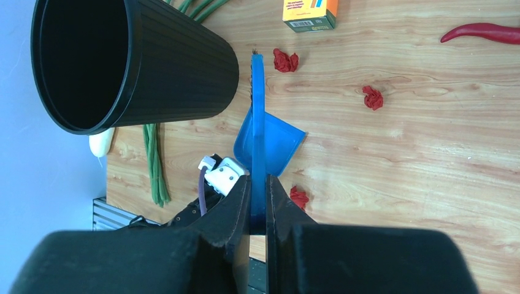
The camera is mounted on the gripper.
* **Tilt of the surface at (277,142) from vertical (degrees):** 87
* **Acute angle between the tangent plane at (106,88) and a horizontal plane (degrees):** 87
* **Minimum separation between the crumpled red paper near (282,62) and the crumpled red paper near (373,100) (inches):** 4.6
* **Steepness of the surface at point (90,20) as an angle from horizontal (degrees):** 82
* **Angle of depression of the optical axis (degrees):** 62
